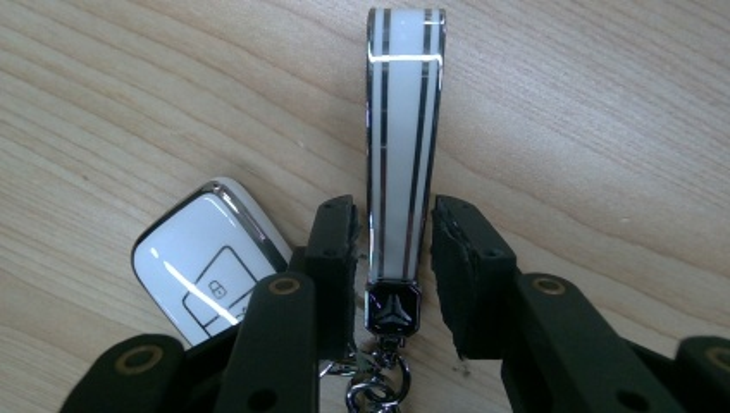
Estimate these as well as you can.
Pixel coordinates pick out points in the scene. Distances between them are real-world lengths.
the spot at pixel (340, 303) ↔ the spot at pixel (605, 314) distance: 3.5 inches
the spot at pixel (605, 314) camera depth: 4.5 inches
the spot at pixel (374, 372) z-depth: 3.9 inches
sensor-to-spot at pixel (696, 228) distance: 4.2 inches
farther target (the spot at pixel (529, 265), the spot at pixel (340, 303)): the spot at pixel (529, 265)
camera depth of the spot at pixel (154, 202): 4.6 inches
